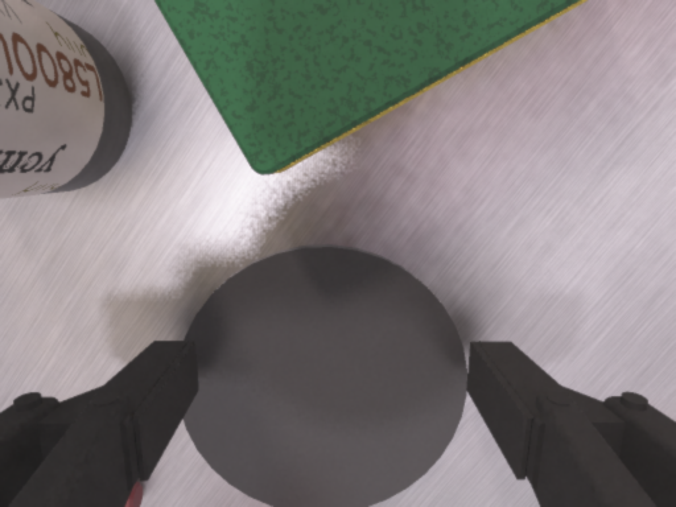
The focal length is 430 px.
I need to know which is nearer the camera, the surface at (x=313, y=103) or the surface at (x=465, y=440). Reply in plain English.
Of the surface at (x=465, y=440) and the surface at (x=313, y=103), the one nearer the lens is the surface at (x=313, y=103).
I need to know which is nearer the camera, the surface at (x=552, y=362) or the surface at (x=104, y=4). Reply in plain English.
Of the surface at (x=104, y=4) and the surface at (x=552, y=362), the one nearer the lens is the surface at (x=104, y=4).
What's the as-the-crow-flies distance from the coaster near (x=325, y=378) to the surface at (x=200, y=266)? Reply in plain English.
The 3D distance between the coaster near (x=325, y=378) and the surface at (x=200, y=266) comes to 4.9 centimeters.
depth from camera for the coaster near (x=325, y=378)
Reply in plain English.
The coaster near (x=325, y=378) lies at roughly 12.8 centimeters from the camera.
Depth estimate for the surface at (x=531, y=170), please. Reply in plain English.
Looking through the camera, the surface at (x=531, y=170) is about 12.2 centimeters away.
How far is the surface at (x=200, y=266) from me, looking through this camera? Reply in plain English.
The surface at (x=200, y=266) appears at a camera distance of 12.5 centimeters.
